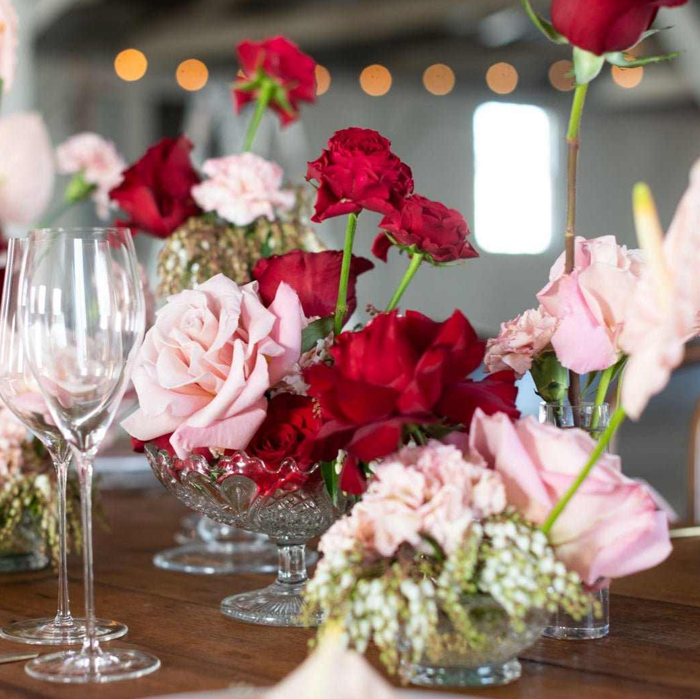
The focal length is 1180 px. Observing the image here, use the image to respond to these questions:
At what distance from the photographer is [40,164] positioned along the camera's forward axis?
143 cm

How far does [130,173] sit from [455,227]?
1.71ft

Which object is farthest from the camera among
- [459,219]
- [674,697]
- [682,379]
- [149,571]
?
[682,379]

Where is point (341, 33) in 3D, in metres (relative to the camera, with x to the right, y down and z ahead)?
(-0.06, -2.19, 8.23)

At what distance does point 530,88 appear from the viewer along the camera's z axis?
9.64 meters

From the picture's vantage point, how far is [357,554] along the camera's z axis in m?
0.69

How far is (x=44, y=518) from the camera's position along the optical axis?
3.65 ft

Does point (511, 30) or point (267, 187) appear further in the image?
point (511, 30)

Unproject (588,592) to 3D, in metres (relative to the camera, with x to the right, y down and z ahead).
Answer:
(0.16, 0.16, 0.78)

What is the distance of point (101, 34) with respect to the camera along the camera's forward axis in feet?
25.9

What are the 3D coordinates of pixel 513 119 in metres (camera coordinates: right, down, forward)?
(1.34, -1.89, 9.73)

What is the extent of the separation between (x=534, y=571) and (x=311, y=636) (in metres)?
0.23

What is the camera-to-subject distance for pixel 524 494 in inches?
28.4

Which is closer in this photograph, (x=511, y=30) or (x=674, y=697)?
(x=674, y=697)

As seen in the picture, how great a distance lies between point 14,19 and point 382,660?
0.94 meters

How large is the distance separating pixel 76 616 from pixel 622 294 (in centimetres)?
50

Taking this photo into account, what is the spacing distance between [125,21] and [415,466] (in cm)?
764

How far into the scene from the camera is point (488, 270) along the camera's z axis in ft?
31.9

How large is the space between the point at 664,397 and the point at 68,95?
458 centimetres

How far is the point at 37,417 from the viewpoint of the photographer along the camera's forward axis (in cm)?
88

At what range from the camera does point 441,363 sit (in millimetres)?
724

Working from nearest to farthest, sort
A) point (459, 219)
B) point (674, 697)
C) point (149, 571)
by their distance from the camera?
point (674, 697), point (459, 219), point (149, 571)

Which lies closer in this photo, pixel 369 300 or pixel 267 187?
pixel 267 187
